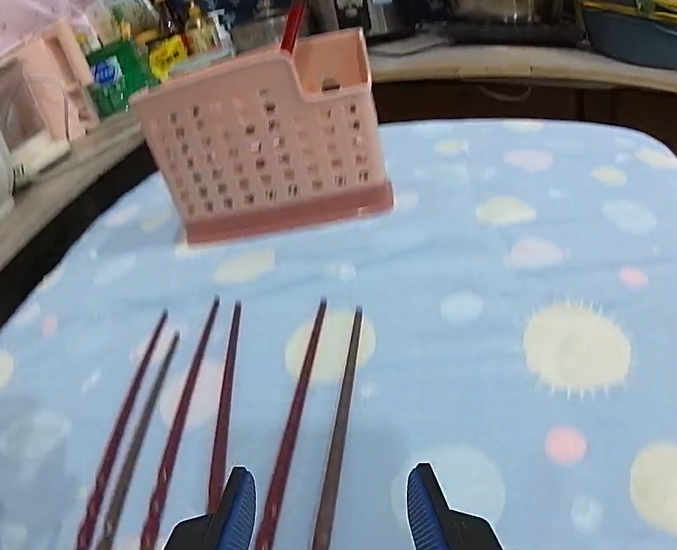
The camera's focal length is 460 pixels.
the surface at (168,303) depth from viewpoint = 34 centimetres.
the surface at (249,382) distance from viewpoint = 25 centimetres.
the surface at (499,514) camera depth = 16 centimetres.
